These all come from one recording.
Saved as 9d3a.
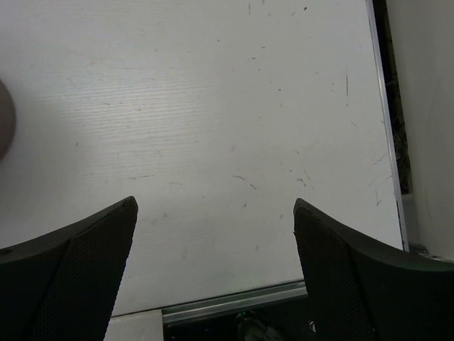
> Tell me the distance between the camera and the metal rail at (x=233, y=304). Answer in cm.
34.8
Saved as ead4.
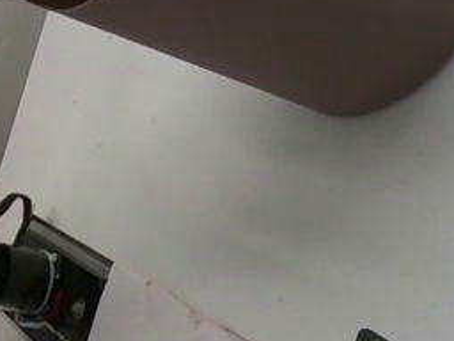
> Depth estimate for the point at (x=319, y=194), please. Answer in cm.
46.6
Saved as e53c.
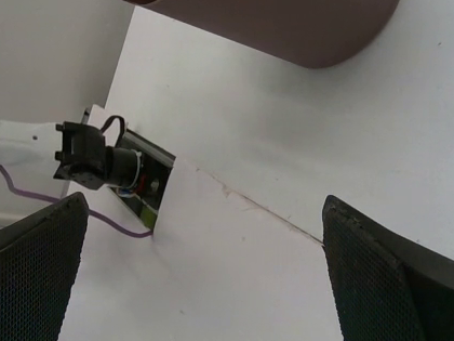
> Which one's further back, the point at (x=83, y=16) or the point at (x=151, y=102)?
point at (x=83, y=16)
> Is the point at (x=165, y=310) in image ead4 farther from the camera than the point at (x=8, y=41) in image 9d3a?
Yes.
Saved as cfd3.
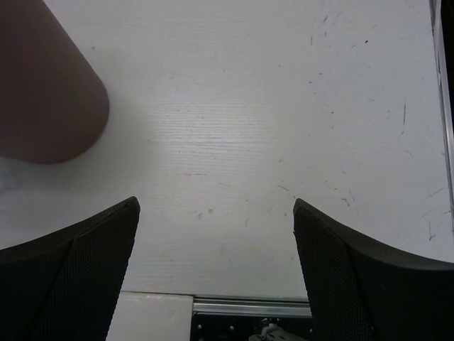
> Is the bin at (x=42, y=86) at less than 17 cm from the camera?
No.
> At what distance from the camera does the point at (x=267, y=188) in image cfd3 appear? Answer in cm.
37.7
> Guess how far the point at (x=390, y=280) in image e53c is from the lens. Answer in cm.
8.9
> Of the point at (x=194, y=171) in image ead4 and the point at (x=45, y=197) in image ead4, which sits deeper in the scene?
point at (x=45, y=197) in image ead4
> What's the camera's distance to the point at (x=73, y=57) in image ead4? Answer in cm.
80.7
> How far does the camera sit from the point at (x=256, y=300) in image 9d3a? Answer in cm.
35.2
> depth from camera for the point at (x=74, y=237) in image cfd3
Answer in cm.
9.0
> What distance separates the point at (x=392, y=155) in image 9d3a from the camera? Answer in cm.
41.3
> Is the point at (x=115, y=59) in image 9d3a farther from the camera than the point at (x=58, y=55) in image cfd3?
Yes.
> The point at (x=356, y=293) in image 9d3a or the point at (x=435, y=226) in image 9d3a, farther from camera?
point at (x=435, y=226) in image 9d3a
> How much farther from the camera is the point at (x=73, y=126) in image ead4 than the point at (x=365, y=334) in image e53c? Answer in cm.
65.9
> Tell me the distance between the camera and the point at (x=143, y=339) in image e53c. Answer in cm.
62.5
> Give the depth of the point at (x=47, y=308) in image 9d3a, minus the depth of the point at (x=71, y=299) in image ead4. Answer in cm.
-58.1
